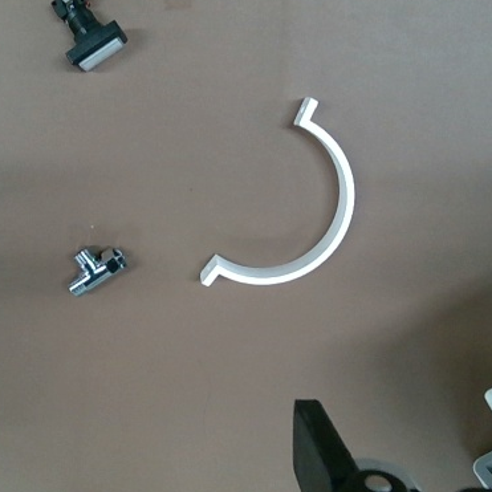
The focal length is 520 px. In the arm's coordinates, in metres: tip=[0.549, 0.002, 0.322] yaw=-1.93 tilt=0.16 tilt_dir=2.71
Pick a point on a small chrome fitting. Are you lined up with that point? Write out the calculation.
Small chrome fitting: at (96, 269)
Going straight down, the gripper lands at: (170, 199)
Offset right in the image: about -0.070 m
Offset up in the image: about -0.061 m
Image right, in the arm's axes = (cos(yaw), sin(yaw)) = (cos(-1.93), sin(-1.93)) = (-0.352, -0.936)
Image up, in the arm's axes = (-sin(yaw), cos(yaw)) = (0.936, -0.352)
Move = offset right * image right + offset up * image up = -0.070 * (-0.352, -0.936) + (-0.061) * (0.936, -0.352) = (-0.032, 0.087) m
Target = tip + move = (0.549, 0.002) + (-0.032, 0.087) = (0.517, 0.089) m
Distance to move = sqrt((-0.032)^2 + 0.087^2) = 0.093 m
Lined up (within 0.02 m)? 0.093 >= 0.02, so no
